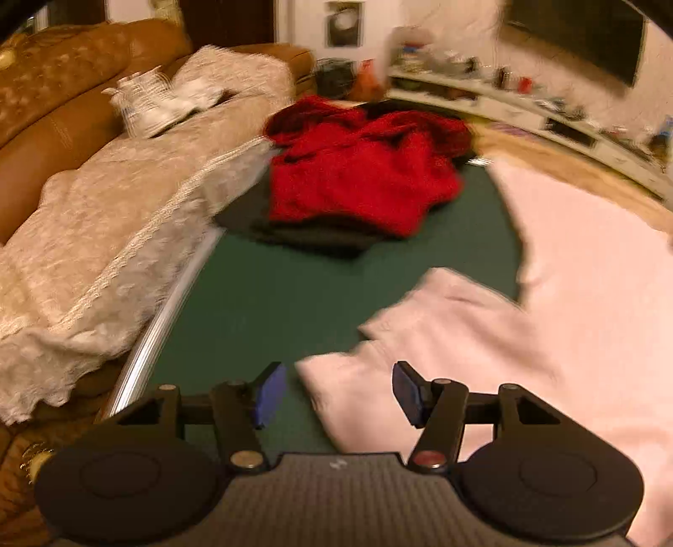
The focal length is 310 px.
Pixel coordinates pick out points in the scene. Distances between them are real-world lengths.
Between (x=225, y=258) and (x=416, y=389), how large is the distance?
0.237 meters

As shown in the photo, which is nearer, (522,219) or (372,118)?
(522,219)

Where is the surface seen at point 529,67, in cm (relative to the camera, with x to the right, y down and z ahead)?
(132.4, -154.9, 145.1)

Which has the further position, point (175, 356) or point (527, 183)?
point (527, 183)

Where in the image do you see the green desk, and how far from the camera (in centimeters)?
(295, 295), 25.9 centimeters

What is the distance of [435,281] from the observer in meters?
0.264

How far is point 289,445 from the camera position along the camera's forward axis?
7.08 inches

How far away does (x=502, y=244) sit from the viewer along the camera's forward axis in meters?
0.310

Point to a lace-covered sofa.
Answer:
[105,219]

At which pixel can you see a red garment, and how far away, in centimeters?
(362, 177), 29.7 centimeters

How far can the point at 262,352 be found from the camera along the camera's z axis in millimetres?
223

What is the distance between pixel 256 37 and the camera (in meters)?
1.693

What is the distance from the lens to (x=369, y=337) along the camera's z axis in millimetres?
232

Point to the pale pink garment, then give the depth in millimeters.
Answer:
[568, 320], 244 millimeters

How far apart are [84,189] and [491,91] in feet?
6.882

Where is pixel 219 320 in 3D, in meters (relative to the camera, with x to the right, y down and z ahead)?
(-0.098, 0.025, 0.240)

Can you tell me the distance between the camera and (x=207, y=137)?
762mm

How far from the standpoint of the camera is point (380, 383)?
0.642 feet

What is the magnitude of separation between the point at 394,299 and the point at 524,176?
36.4 centimetres

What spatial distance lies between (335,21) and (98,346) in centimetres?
224.3

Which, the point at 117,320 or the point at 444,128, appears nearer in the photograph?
the point at 444,128
